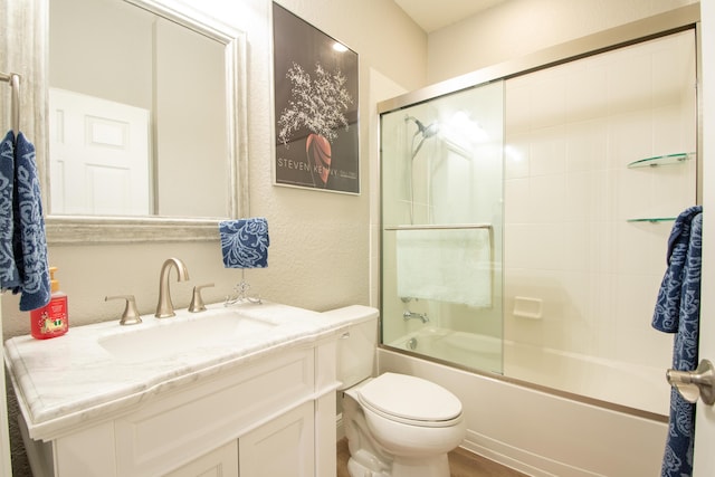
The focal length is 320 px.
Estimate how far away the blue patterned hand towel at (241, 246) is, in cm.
120.3
